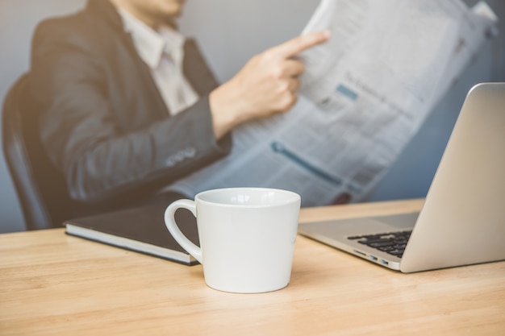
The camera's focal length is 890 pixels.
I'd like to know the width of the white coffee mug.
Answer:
Around 4.5 inches.
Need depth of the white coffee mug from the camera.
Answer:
Around 29.7 inches.
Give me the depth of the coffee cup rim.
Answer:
Around 30.2 inches.
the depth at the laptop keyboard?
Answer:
Around 35.0 inches.
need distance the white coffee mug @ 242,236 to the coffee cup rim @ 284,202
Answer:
Around 1.9 inches.
